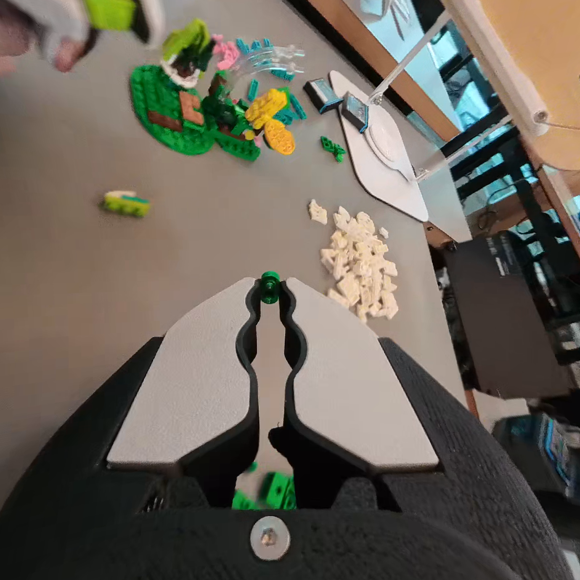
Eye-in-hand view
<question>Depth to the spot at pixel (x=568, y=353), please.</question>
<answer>I'd estimate 166.2 centimetres.</answer>
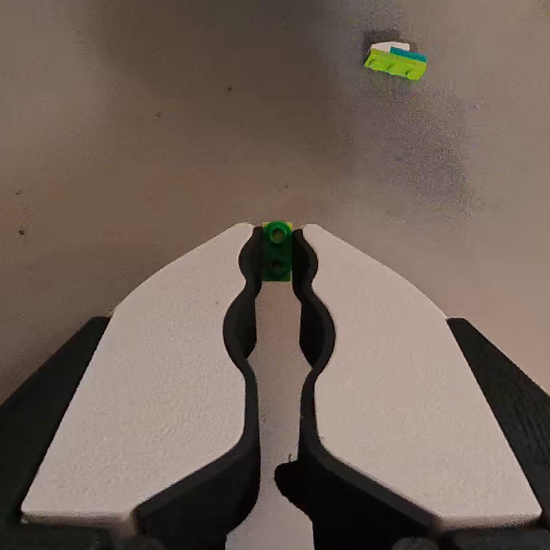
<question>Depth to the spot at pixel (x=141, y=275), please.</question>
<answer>I'd estimate 18.0 centimetres.</answer>
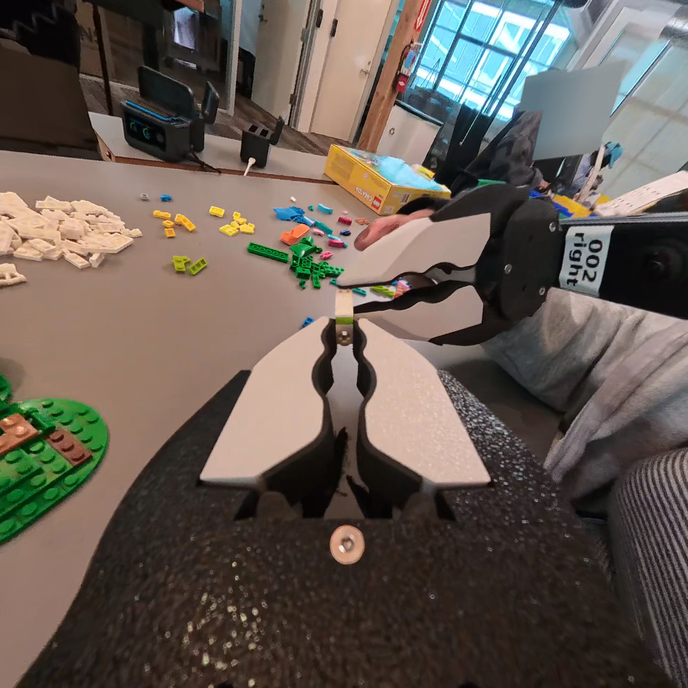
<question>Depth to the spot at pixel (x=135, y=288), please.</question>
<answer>I'd estimate 24.4 centimetres.</answer>
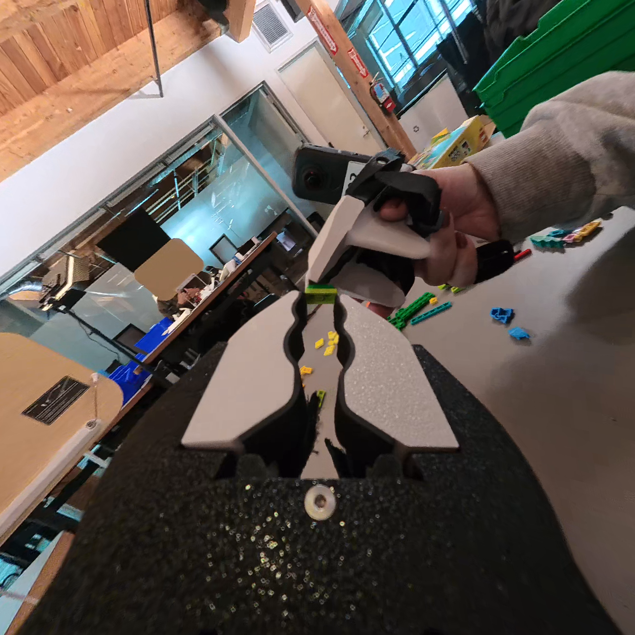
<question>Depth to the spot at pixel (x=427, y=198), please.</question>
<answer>I'd estimate 14.9 centimetres.</answer>
